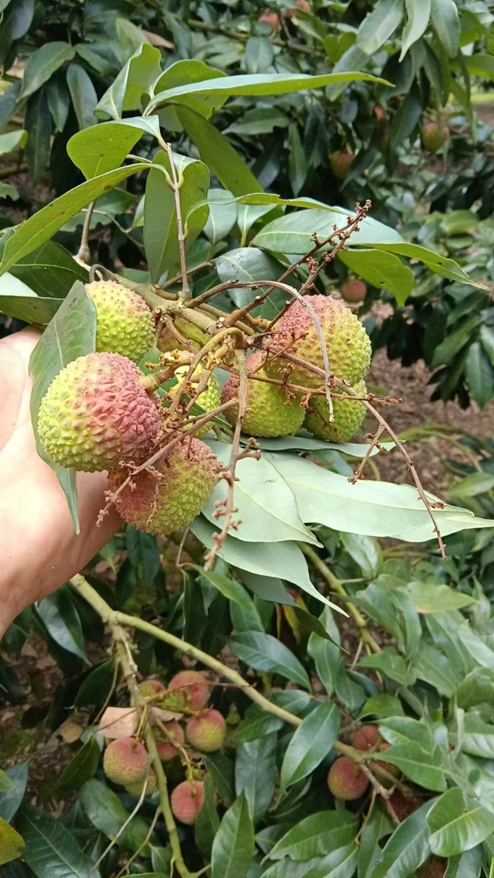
Please compare the green leaf at <168, 210> and the green lychee fruit at <98, 414> and say which is nearer to the camera.
A) the green lychee fruit
B) the green leaf
Answer:
A
I'm trying to figure out if point <75, 459> or point <491, 656> is closer to the camera. Which?
A) point <75, 459>
B) point <491, 656>
Answer:
A
How far is point <324, 735> from where the picture was taken?
A) 373 mm
B) 551 mm
C) 814 mm
Answer:
A
What's the camera depth reading for point <81, 451>?
A) 129 mm
B) 252 mm
Answer:
B
What's the as-the-crow-flies distance from the green lychee fruit at <98, 414> to the green leaf at <168, 210>?
A) 26 mm
B) 107 mm
C) 52 mm
Answer:
B
